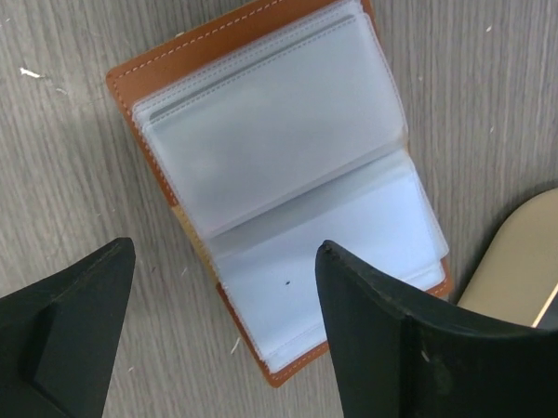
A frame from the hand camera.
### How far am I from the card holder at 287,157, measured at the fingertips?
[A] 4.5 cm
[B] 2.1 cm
A

